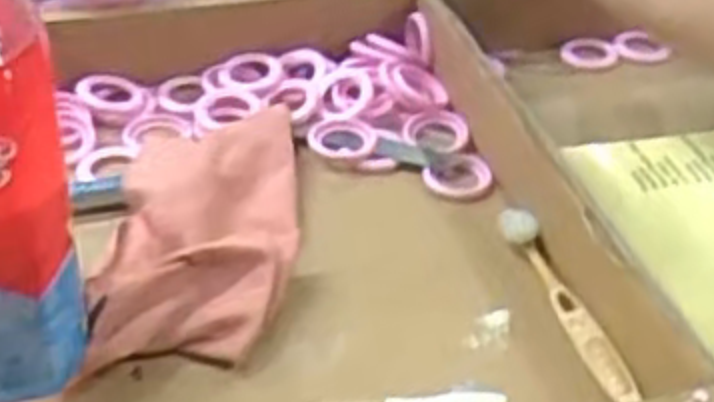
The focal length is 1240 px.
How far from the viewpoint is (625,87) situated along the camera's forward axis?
0.770 m

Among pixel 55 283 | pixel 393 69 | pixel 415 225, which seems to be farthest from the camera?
pixel 393 69

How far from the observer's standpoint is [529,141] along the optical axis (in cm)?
63.5

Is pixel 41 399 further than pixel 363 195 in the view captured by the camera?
No

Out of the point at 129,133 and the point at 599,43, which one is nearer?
the point at 129,133

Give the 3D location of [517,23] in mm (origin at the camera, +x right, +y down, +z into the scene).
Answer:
(102, -114, 783)

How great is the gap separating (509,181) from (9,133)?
0.287 m

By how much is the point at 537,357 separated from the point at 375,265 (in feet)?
0.323

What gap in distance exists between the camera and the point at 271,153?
0.664 meters

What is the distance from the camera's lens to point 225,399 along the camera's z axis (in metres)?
0.546

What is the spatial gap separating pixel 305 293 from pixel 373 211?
0.241 feet

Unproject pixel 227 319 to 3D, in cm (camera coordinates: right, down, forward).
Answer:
(-5.8, 5.3, 56.7)

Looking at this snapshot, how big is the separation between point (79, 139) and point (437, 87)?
0.676 ft

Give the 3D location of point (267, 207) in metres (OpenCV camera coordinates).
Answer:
(-0.046, 0.003, 0.643)

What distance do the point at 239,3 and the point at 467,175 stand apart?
0.578 feet

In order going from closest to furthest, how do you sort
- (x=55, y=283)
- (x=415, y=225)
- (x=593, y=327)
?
1. (x=55, y=283)
2. (x=593, y=327)
3. (x=415, y=225)

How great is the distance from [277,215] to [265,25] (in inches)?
6.31

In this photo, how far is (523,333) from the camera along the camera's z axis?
58.5cm

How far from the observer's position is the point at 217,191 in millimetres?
640

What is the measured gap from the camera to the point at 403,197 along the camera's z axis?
0.667 meters

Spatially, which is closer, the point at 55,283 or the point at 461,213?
the point at 55,283

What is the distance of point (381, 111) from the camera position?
0.716m

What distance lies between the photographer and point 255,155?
0.660 meters
